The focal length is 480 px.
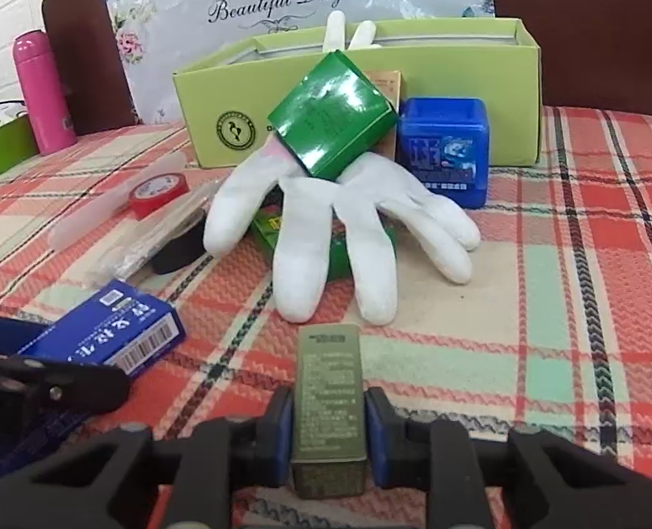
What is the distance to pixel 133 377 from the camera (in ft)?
0.64

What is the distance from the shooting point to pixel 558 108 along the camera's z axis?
41.2cm

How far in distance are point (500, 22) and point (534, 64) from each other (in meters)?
0.16

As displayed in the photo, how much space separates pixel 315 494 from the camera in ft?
0.40

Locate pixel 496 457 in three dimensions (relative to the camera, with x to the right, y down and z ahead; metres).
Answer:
(0.035, 0.039, 0.086)

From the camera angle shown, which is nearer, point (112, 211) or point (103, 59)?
point (112, 211)

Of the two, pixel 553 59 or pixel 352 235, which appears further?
pixel 553 59

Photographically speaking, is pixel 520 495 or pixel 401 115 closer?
pixel 520 495

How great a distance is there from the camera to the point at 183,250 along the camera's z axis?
0.879 feet

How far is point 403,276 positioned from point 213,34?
0.45m

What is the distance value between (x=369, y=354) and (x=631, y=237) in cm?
17.1

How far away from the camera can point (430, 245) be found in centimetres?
22.2

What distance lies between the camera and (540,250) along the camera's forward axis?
9.34 inches

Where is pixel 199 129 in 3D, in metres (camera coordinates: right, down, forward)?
(-0.106, -0.114, 0.377)

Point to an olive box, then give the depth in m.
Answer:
[329, 400], 0.127 m

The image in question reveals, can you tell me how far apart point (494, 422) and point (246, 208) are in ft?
0.51

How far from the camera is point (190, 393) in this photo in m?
0.18

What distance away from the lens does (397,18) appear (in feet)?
1.48
